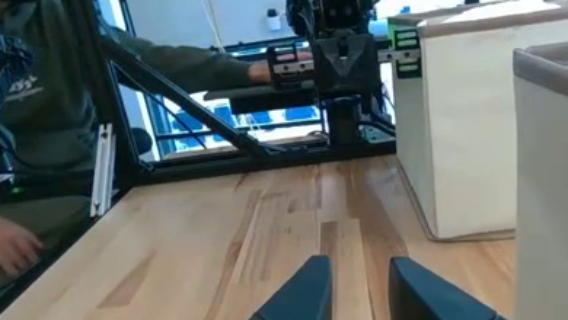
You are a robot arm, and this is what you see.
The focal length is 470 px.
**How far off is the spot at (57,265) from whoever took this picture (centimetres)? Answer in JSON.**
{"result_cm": 56.9}

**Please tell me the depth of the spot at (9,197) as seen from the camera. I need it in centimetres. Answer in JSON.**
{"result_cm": 85.9}

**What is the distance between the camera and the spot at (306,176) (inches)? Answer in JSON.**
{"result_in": 28.0}

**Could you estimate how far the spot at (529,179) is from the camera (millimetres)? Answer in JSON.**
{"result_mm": 201}

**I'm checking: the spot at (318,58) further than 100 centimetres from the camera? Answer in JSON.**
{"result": false}

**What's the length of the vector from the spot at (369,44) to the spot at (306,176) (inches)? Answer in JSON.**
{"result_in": 9.5}

